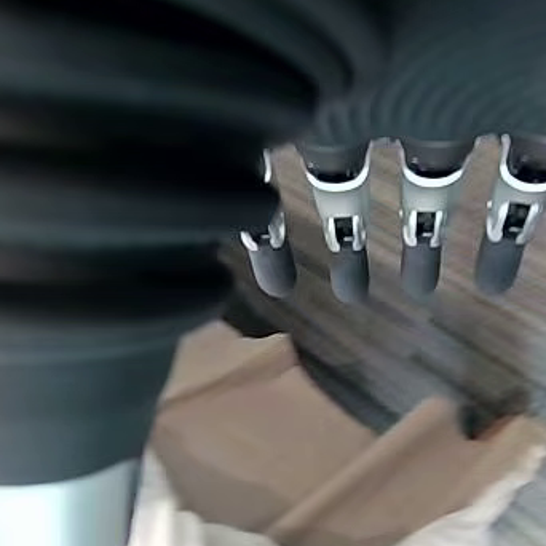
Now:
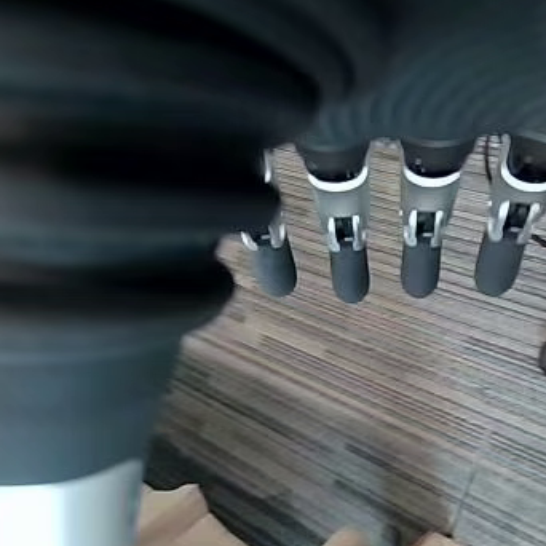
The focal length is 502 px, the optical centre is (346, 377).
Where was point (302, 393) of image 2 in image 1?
[389, 258]
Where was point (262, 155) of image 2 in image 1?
on the gripper
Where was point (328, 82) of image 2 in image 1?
on the gripper
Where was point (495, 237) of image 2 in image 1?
on the gripper
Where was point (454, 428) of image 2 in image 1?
out of view
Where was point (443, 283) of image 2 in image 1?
out of view
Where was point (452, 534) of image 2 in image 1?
[532, 419]
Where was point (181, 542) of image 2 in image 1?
[266, 389]
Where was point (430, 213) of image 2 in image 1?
on the gripper
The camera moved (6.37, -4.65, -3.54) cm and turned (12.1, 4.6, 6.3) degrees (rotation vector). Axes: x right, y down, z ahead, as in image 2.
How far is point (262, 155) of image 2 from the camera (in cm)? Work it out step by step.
In image 1: it moves with the camera, so can't triangulate
Depth ~ 6.3 cm
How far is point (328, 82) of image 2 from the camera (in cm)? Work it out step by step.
In image 1: it moves with the camera, so can't triangulate
Depth ~ 6.3 cm
